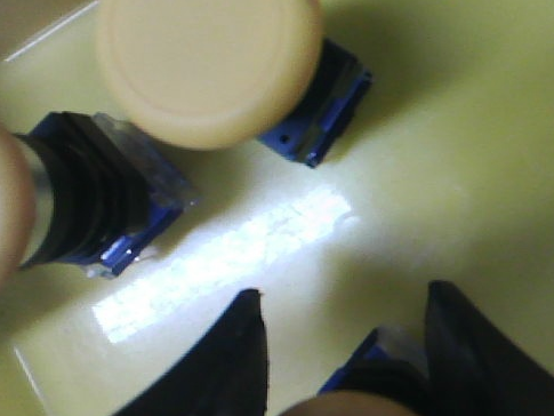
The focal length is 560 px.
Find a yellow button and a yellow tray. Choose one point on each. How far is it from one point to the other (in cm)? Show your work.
Yellow button: at (209, 36), depth: about 9.0 cm
Yellow tray: at (521, 160), depth: about 15.8 cm
Gap across the image: about 7.4 cm
Depth gap = 15.8 - 9.0 = 6.8 cm
Straight-line distance = sqrt(gap across the image^2 + depth gap^2) = sqrt(7.4^2 + 6.8^2) = 10.0 cm
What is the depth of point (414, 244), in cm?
16.2
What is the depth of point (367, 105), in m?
0.17
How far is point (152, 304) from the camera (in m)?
0.17
